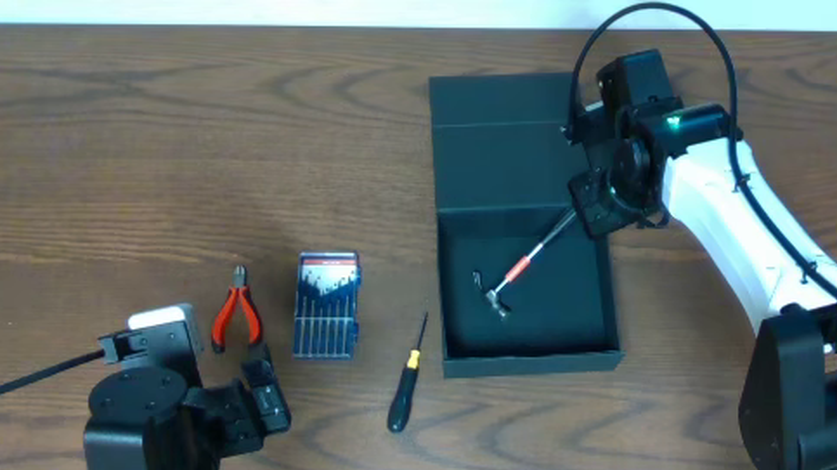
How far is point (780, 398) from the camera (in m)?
0.494
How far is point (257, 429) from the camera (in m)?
0.623
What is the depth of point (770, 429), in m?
0.520
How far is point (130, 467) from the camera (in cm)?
47.1
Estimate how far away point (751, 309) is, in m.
0.552
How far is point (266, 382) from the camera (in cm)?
63.0
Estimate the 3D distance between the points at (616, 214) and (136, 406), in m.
0.500
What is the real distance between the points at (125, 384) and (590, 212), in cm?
47.7
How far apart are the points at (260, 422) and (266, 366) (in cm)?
5.1
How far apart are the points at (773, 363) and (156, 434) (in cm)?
38.3
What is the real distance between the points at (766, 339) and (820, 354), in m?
0.032
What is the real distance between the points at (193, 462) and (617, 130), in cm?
45.9
